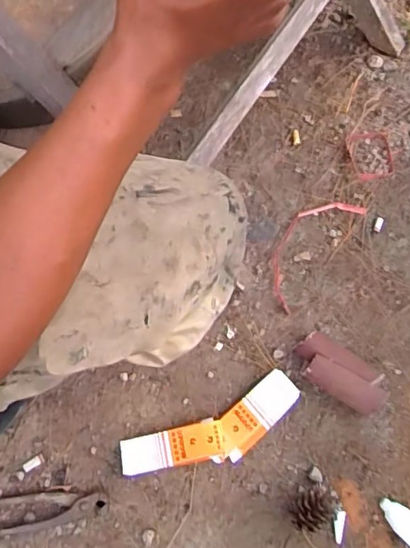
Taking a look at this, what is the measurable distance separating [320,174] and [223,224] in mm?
328

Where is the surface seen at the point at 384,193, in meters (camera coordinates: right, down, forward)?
(0.268, -0.120, 0.783)

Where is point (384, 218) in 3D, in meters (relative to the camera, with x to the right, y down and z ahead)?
(0.264, -0.082, 0.770)

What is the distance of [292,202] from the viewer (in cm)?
77.5

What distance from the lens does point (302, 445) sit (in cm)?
67.4

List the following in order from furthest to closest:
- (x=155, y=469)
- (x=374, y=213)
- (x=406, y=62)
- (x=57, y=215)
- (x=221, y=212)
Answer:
(x=406, y=62)
(x=374, y=213)
(x=155, y=469)
(x=221, y=212)
(x=57, y=215)

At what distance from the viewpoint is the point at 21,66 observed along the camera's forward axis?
50.3 centimetres

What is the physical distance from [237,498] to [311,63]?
0.664 meters

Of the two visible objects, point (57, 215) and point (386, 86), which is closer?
point (57, 215)

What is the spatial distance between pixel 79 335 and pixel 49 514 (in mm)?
325

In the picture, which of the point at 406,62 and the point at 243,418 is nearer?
the point at 243,418

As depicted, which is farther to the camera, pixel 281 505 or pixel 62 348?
pixel 281 505

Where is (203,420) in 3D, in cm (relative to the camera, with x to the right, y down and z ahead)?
(-0.2, 18.1, 65.9)

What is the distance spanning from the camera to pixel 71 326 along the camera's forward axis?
420 mm

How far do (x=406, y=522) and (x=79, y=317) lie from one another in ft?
1.589

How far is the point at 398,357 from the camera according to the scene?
2.334ft

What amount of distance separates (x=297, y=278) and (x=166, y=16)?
50.1cm

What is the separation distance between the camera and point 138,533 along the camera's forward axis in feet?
2.092

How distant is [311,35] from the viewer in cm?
87.0

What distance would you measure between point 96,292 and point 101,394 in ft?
0.968

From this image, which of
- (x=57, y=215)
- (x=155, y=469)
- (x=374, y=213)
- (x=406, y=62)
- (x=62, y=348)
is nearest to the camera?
(x=57, y=215)

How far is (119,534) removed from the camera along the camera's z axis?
25.07 inches

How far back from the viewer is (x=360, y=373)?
67.3 cm
